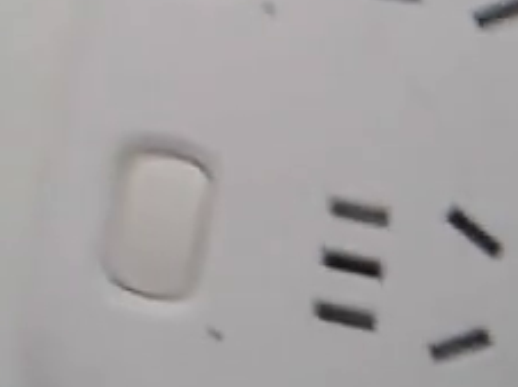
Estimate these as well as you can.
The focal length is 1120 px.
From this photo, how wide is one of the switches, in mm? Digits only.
13
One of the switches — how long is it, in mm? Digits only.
19
